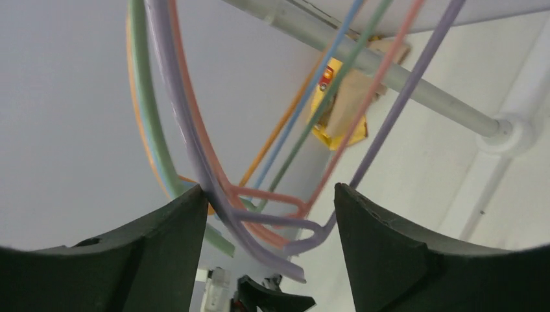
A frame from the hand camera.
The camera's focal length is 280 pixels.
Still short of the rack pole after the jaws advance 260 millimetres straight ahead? no
